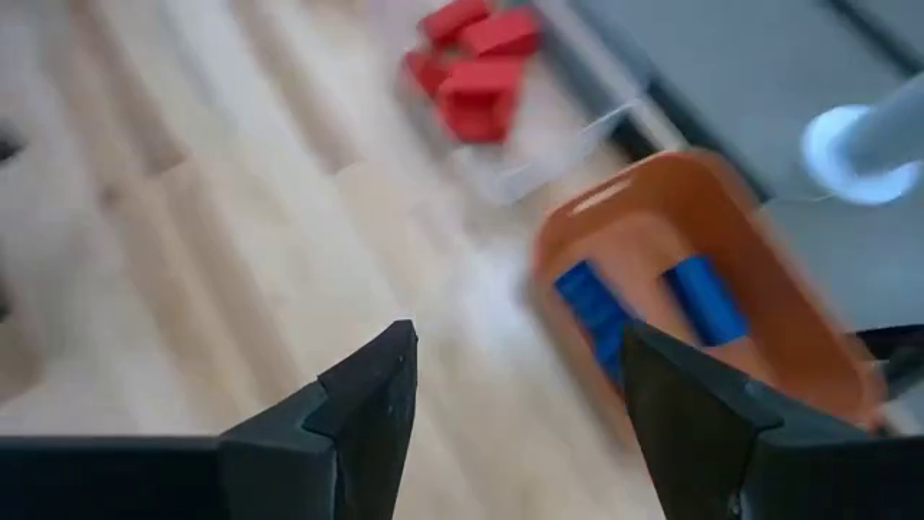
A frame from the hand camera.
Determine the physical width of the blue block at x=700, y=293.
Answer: 3.2 centimetres
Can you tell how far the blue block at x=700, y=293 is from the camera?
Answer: 33.4 centimetres
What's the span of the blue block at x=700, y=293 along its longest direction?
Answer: 6.3 centimetres
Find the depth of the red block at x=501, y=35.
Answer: 39.4 centimetres
